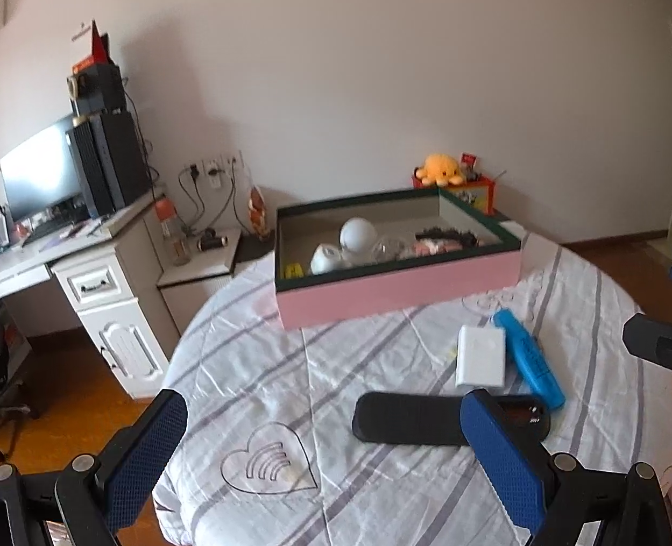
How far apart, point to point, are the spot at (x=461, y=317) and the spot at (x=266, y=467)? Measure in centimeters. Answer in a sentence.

The distance separating the spot at (x=461, y=317) and the spot at (x=266, y=467) is roughly 23.3 cm.

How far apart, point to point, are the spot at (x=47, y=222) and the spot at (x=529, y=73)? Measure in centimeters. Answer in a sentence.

The distance separating the spot at (x=47, y=222) and the spot at (x=529, y=73) is roughly 244.5 cm.

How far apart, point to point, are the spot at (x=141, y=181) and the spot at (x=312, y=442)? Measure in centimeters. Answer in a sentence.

The distance separating the spot at (x=141, y=181) and the spot at (x=312, y=442) is roughly 127.9 cm.

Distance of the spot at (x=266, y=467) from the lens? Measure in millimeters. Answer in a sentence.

From the lens, the spot at (x=266, y=467) is about 197 mm away.

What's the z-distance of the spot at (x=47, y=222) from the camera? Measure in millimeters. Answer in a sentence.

The camera is separated from the spot at (x=47, y=222) by 1111 mm.

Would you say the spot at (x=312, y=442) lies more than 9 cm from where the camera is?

yes

